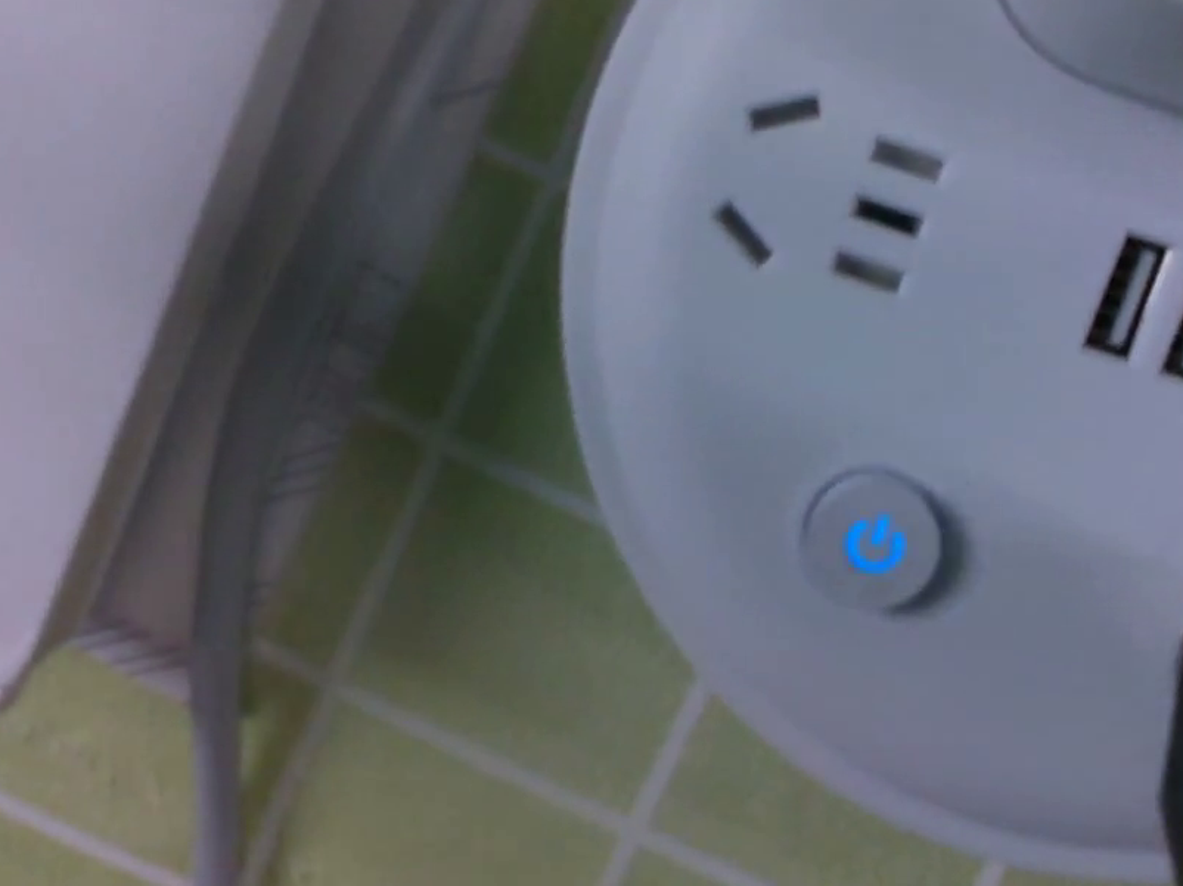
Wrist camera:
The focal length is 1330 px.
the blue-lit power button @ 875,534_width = 0.016 m
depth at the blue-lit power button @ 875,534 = 0.155 m
